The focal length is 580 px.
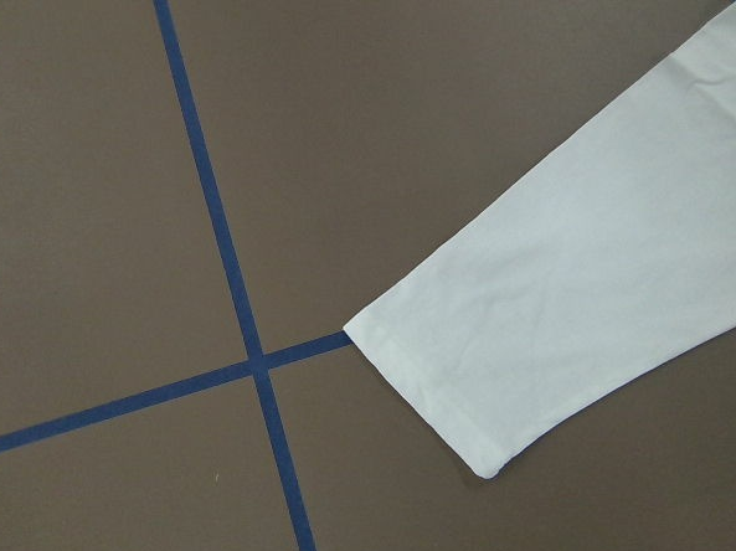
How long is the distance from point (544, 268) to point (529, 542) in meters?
0.17

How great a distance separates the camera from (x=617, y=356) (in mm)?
370

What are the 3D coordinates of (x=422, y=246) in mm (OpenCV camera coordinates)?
(36, -19, 383)

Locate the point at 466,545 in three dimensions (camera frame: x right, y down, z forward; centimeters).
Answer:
(5.9, 16.4, 35.1)

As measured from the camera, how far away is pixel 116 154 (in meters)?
0.39

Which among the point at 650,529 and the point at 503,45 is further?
the point at 503,45

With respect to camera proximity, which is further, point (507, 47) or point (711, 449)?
point (507, 47)

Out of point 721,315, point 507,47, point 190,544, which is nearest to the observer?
point 190,544

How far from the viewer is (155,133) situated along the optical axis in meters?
0.40

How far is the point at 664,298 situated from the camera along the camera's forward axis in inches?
14.80

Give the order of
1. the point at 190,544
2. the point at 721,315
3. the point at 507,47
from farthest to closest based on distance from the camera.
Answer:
1. the point at 507,47
2. the point at 721,315
3. the point at 190,544

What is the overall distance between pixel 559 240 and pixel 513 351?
0.08 metres

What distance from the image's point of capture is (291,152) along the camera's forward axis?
1.291 ft

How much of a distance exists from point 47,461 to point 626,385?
0.37 metres

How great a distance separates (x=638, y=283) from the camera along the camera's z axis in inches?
14.87

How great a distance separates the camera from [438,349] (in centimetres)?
37.0

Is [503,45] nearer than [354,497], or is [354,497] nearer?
[354,497]

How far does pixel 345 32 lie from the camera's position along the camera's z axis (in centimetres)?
40.9

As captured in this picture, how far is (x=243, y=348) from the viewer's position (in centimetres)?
37.1

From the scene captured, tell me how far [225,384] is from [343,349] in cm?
7.8

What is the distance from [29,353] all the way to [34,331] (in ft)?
0.04

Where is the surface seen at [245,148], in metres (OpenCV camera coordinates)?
(-0.084, -0.087, 0.394)

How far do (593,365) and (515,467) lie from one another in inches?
3.19
